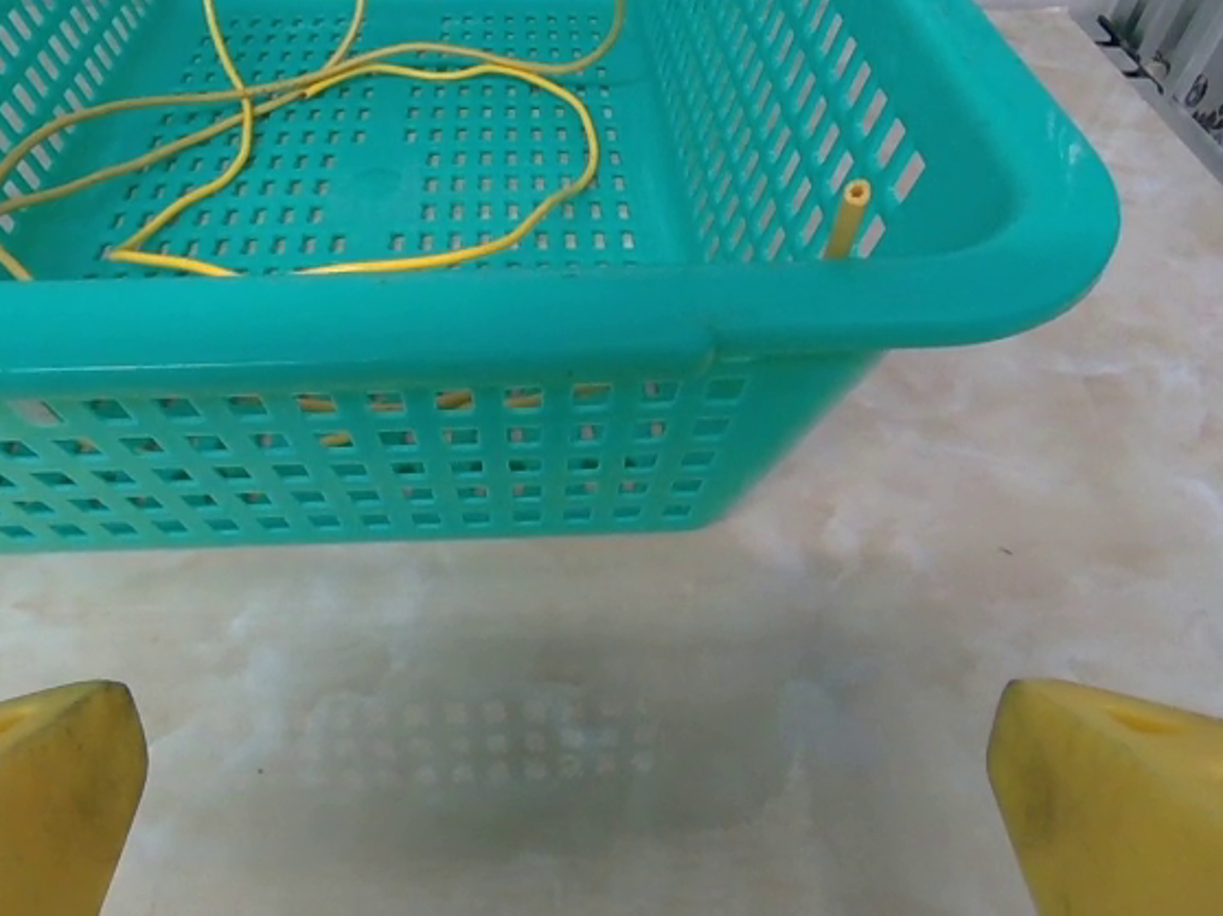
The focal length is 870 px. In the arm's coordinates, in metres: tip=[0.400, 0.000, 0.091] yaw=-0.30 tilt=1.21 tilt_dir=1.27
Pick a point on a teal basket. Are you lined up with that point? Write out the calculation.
Teal basket: pixel (606, 378)
Where the gripper would land if lowered vertically: (569, 911)
Gap right in the picture ~ 0.004 m
Gap up in the picture ~ 0.034 m
Picture right, in the arm's axes = (cos(yaw), sin(yaw)) = (cos(-0.30), sin(-0.30)) = (0.955, -0.296)
Picture up, in the arm's axes = (-sin(yaw), cos(yaw)) = (0.296, 0.955)
Move = gap right * picture right + gap up * picture up = 0.004 * (0.955, -0.296) + 0.034 * (0.296, 0.955) = (0.014, 0.031) m
New position = tip + move = (0.400, 0.000) + (0.014, 0.031) = (0.414, 0.031) m
Length of the move = sqrt(0.014**2 + 0.031**2) = 0.034 m
Lined up (within 0.02 m)? 0.034 >= 0.02, so no
